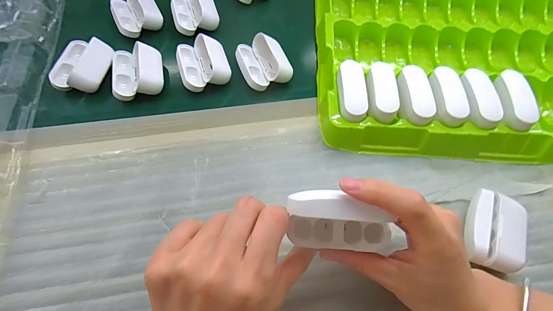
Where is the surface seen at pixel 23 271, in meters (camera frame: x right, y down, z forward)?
(-0.201, 0.092, 0.246)

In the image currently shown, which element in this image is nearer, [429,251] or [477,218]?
[429,251]

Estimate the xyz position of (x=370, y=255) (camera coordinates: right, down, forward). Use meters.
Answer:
(0.060, 0.064, 0.191)

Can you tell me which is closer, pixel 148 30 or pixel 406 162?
pixel 406 162

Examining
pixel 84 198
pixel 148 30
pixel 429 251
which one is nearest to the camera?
pixel 429 251

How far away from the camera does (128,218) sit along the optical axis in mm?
268

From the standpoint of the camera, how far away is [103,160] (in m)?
0.298

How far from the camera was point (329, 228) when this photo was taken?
191mm

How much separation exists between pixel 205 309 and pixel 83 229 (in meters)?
0.168

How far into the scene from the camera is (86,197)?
10.91 inches

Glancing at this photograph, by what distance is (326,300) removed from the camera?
23.7 centimetres

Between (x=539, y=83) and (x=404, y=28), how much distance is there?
15.2 centimetres

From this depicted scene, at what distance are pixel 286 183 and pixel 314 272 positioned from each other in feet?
0.264

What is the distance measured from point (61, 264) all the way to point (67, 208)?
4.8cm

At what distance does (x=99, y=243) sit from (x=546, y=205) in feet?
1.295

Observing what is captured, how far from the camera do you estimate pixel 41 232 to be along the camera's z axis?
26.3 cm

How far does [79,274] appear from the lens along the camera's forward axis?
0.246 meters

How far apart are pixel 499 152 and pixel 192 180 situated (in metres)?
0.296

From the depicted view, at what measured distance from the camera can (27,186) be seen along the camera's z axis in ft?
0.926

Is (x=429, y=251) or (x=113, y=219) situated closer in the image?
(x=429, y=251)

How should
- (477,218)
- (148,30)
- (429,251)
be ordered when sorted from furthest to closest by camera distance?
(148,30) → (477,218) → (429,251)

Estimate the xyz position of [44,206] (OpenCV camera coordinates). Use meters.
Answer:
(-0.203, 0.045, 0.273)

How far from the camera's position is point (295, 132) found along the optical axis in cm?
30.8
